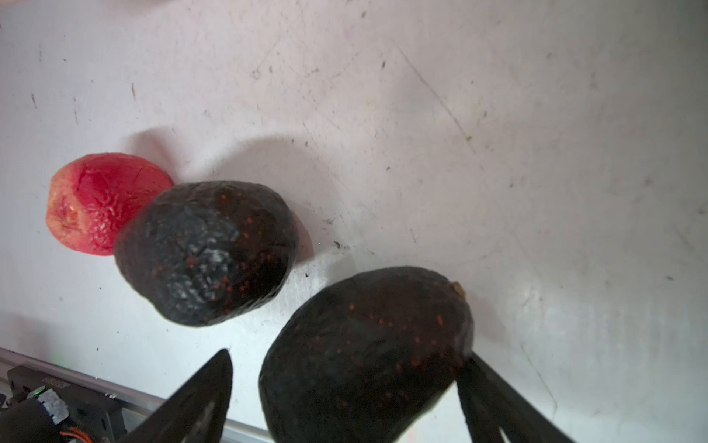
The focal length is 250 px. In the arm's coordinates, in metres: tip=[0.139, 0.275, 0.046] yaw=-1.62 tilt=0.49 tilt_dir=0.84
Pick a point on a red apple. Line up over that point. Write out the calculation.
Red apple: pixel (103, 203)
Where the gripper would land: (339, 361)
Gap right in the picture ≈ -0.130 m
Gap up in the picture ≈ 0.052 m
Picture right, in the arm's axes = (cos(yaw), sin(yaw)) = (cos(-1.62), sin(-1.62)) = (-0.049, -0.999)
Picture up, in the arm's axes = (-sin(yaw), cos(yaw)) = (0.999, -0.049)
Move = gap right · picture right + gap up · picture up = -0.130 · (-0.049, -0.999) + 0.052 · (0.999, -0.049) = (0.058, 0.127) m
Target = tip + move = (0.139, 0.275) + (0.058, 0.127) = (0.197, 0.402) m
Distance to move = √(0.058² + 0.127²) = 0.140 m
Already lined up (within 0.02 m)? 0.140 ≥ 0.02, so no
